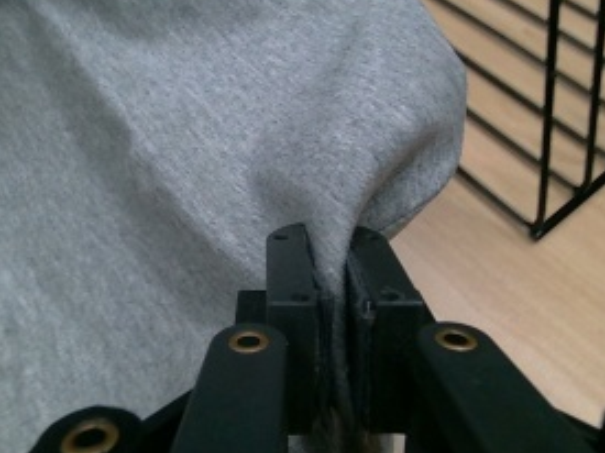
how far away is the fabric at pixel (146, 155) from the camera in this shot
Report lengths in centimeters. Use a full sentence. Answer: From the lens, the fabric at pixel (146, 155) is about 16.0 cm away.
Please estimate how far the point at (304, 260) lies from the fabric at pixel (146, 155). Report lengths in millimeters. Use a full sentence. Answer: The Euclidean distance from the point at (304, 260) to the fabric at pixel (146, 155) measures 94 mm.
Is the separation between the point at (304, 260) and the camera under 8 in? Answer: yep
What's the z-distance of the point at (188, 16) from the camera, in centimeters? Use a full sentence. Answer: Measured from the camera, the point at (188, 16) is 17.1 cm away.
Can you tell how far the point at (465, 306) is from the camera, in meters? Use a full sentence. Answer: Relative to the camera, the point at (465, 306) sits at a depth of 0.189 m.
